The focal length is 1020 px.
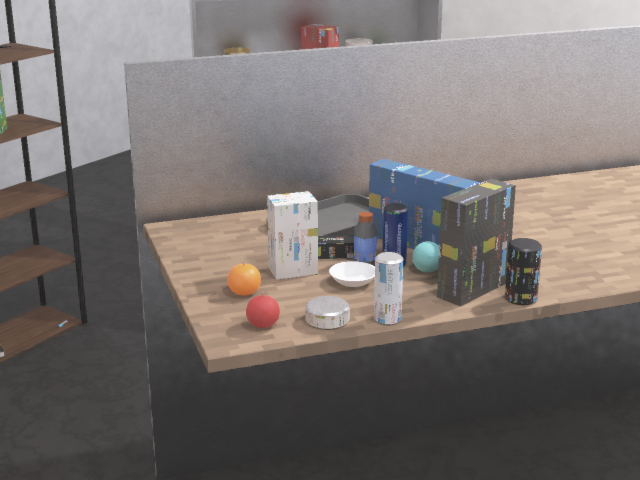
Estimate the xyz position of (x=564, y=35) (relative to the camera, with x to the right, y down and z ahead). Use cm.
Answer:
(64.0, -53.5, 268.0)

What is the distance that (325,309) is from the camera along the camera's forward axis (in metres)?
1.955

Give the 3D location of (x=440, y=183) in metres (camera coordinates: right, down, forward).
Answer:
(0.260, -0.122, 2.212)

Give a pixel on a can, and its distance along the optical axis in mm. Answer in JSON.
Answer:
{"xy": [523, 271], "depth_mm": 2017}

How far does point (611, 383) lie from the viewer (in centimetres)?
317.6

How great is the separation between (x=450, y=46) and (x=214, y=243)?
793 millimetres

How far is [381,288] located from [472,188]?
0.960ft

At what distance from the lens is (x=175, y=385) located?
2.689m

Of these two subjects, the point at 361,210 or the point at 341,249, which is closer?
the point at 341,249

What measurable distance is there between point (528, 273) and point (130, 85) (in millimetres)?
1009

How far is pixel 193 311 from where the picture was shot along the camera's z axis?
2.028m

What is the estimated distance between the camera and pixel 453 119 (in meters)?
2.666

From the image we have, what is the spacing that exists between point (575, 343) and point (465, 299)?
1144 millimetres

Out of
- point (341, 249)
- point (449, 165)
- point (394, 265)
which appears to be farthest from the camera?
point (449, 165)

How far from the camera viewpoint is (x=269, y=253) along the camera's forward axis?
7.215ft

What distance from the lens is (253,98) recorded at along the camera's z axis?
2.471 m

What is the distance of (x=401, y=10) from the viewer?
11.423 ft

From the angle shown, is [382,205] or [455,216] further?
[382,205]
